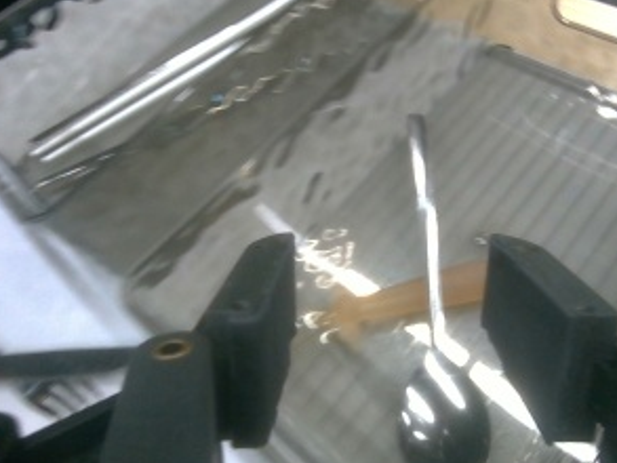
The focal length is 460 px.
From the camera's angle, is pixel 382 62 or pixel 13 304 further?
pixel 382 62

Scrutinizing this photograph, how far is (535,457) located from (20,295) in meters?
0.280

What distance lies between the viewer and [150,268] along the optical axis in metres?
0.263

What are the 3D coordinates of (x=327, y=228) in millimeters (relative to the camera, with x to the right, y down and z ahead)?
(11, -2, 248)

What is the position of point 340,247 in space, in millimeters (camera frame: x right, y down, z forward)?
(17, 8, 241)

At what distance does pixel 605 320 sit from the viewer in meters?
0.065

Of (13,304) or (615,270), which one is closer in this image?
(615,270)

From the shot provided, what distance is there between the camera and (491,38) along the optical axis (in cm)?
28.1

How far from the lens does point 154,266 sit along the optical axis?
263 mm

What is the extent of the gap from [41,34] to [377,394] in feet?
0.951

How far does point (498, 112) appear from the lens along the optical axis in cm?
26.1

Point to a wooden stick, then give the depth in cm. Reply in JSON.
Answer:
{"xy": [409, 295], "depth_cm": 20.5}

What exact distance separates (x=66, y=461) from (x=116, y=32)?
0.329 meters

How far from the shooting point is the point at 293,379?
0.213 m

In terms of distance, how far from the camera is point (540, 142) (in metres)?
0.246

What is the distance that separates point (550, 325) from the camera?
0.232 feet

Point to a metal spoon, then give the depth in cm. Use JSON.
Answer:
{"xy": [434, 417], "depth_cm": 18.8}

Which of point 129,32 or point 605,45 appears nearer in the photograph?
point 605,45

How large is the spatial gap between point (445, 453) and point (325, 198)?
0.141 meters
